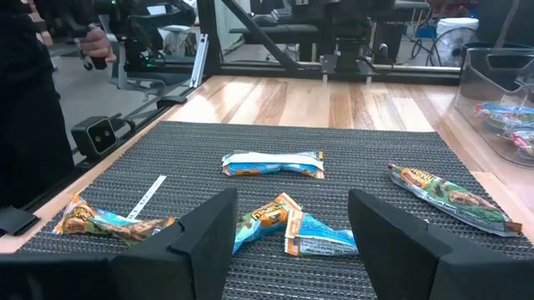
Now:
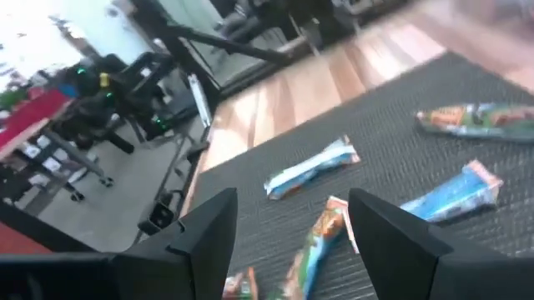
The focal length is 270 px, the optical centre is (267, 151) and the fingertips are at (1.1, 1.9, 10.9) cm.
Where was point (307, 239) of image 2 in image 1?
[243, 218]
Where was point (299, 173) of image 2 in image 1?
[264, 162]
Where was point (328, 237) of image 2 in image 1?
[265, 225]
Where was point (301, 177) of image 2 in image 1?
[263, 165]
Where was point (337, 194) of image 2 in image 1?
[288, 195]
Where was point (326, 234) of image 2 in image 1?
[265, 221]
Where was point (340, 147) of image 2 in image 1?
[312, 158]
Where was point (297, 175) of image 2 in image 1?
[260, 162]
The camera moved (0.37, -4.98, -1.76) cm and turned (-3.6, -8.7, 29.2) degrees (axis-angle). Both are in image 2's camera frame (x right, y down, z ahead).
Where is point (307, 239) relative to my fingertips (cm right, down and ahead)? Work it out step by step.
In image 1: (243, 218)
Lens distortion: small
Without the rotation = (243, 218) rotated by (3.6, 8.7, -29.2) degrees = (314, 194)
Parallax in y = 194 - 239 = -45 px
Pixels from centre = 194 - 151 = 43 px
Depth = (focal length · move down - pixels from centre · move ahead) / parallax = (270 · (-4.98) - 43 · (-1.76)) / (-45) = (-1344.6 - (-75.68)) / (-45) = -1268.92 / (-45) = 28.2 cm
Right of the camera = (x - centre x) · depth / focal length = (307 - 267) · 28.2 / 270 = 4.2 cm
Down from the camera = (y - centre y) · depth / focal length = (239 - 151) · 28.2 / 270 = 9.2 cm
From the fingertips = (right, down, depth) - fingertips = (4.2, 9.2, 28.2) - (1.1, 1.9, 10.9) = (3.1, 7.3, 17.3) cm
Would closing now pinch that exact spot? no
